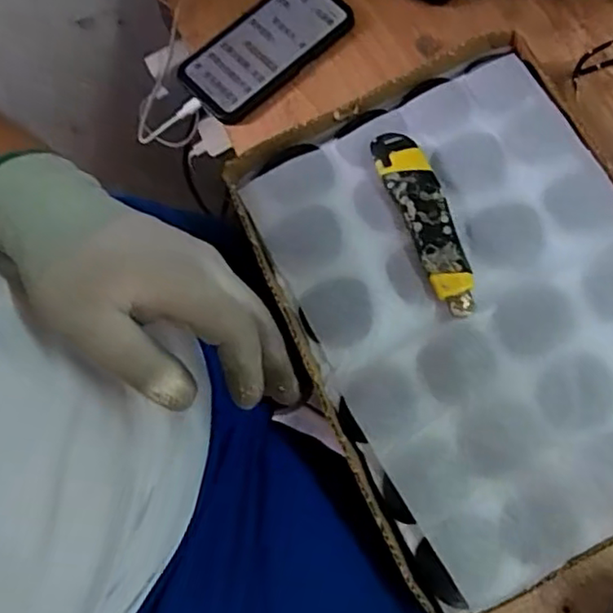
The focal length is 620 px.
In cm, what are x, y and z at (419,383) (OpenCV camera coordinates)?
(8.8, 5.7, 44.9)

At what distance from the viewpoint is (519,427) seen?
410mm

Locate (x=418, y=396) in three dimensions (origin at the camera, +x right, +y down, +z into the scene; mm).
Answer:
(86, 66, 445)

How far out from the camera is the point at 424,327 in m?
0.464

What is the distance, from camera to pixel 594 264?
0.436 meters

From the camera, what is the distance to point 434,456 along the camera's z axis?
16.71 inches

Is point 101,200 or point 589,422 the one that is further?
point 589,422

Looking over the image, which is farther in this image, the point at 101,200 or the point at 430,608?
the point at 430,608

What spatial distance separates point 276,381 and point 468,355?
0.529 ft

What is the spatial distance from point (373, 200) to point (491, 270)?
4.46 inches

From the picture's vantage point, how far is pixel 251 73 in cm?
60.7

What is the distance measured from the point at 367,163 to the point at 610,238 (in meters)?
0.209

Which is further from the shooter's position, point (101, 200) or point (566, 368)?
point (566, 368)

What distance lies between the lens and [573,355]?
422 mm

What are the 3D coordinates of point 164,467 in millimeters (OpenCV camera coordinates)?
(-83, 104, 431)

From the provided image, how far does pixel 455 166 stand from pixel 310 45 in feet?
0.673

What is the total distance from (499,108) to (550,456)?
0.953 feet

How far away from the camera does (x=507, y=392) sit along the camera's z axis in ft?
1.385

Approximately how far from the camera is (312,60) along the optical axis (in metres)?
0.612

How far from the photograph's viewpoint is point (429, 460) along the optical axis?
425 millimetres

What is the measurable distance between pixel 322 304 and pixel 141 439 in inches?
6.42
